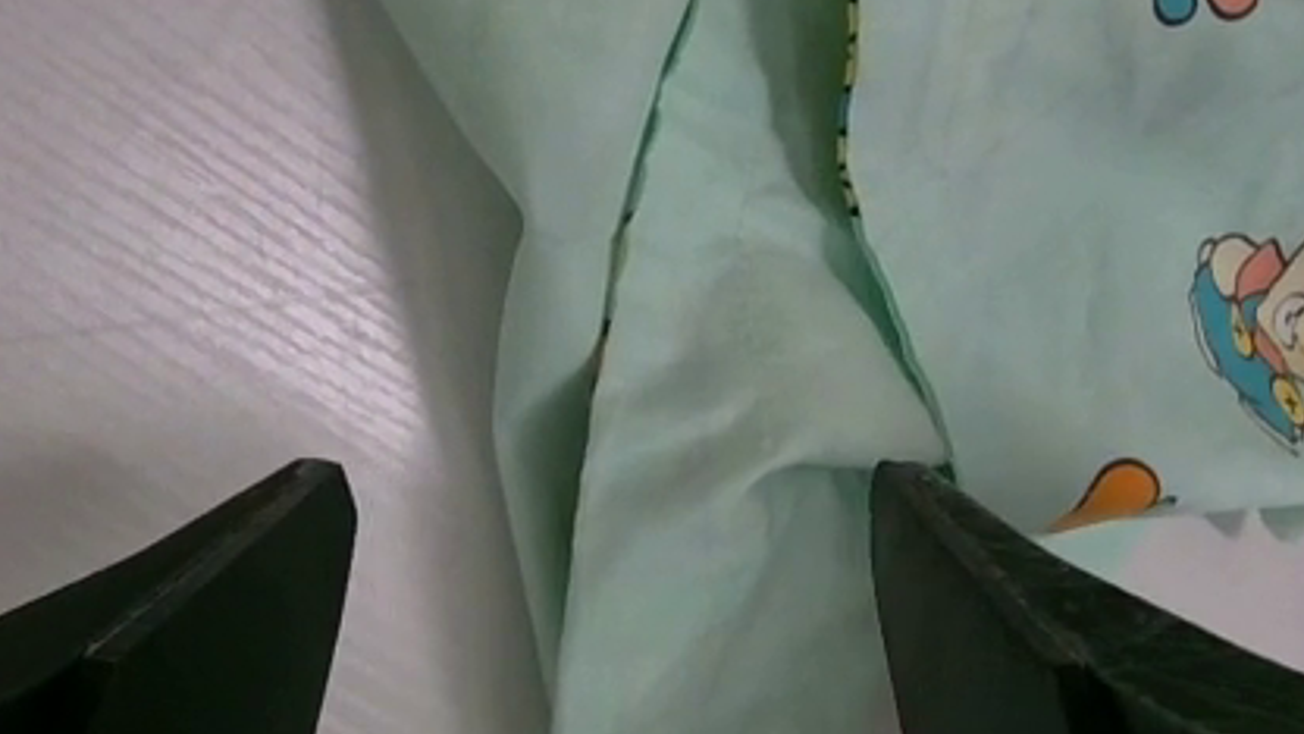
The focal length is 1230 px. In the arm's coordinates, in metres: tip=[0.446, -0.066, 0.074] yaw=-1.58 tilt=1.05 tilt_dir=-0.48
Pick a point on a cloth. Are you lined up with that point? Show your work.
Cloth: pixel (932, 120)
Going straight down, the gripper lands at: (379, 452)
Error right in the picture ≈ 0.099 m
Error up in the picture ≈ 0.060 m
Picture right, in the arm's axes = (cos(yaw), sin(yaw)) = (cos(-1.58), sin(-1.58)) = (-0.009, -1.000)
Picture up, in the arm's axes = (-sin(yaw), cos(yaw)) = (1.000, -0.009)
Move = error right × picture right + error up × picture up = 0.099 × (-0.009, -1.000) + 0.060 × (1.000, -0.009) = (0.059, -0.100) m
Target = tip + move = (0.446, -0.066) + (0.059, -0.100) = (0.505, -0.166) m
Length of the move = √(0.059² + (-0.100)²) = 0.116 m
Lined up (within 0.02 m)? 0.116 ≥ 0.02, so no
